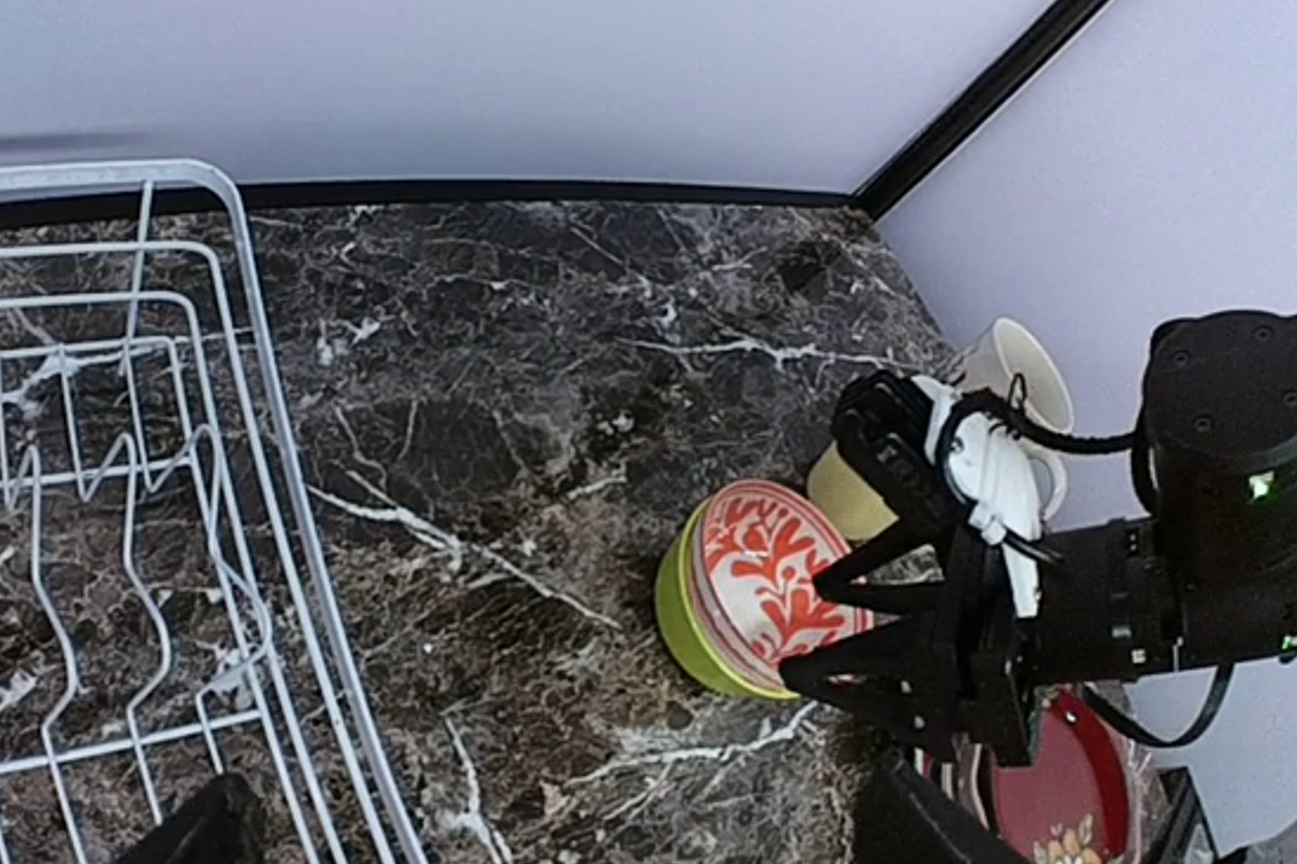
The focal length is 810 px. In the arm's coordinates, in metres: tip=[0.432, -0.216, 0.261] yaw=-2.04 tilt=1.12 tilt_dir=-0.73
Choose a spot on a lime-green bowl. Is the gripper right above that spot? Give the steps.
Lime-green bowl: at (692, 649)
Spot straight below the gripper: (266, 858)
Offset right in the image ≈ 0.181 m
Offset up in the image ≈ 0.105 m
Image right, in the arm's axes = (cos(yaw), sin(yaw)) = (cos(-2.04), sin(-2.04)) = (-0.452, -0.892)
Image up, in the arm's axes = (-sin(yaw), cos(yaw)) = (0.892, -0.452)
Move = offset right · image right + offset up · image up = 0.181 · (-0.452, -0.892) + 0.105 · (0.892, -0.452) = (0.012, -0.209) m
New position = tip + move = (0.432, -0.216) + (0.012, -0.209) = (0.444, -0.425) m
Length of the move = √(0.012² + (-0.209)²) = 0.209 m
Lined up (within 0.02 m)? 0.209 ≥ 0.02, so no
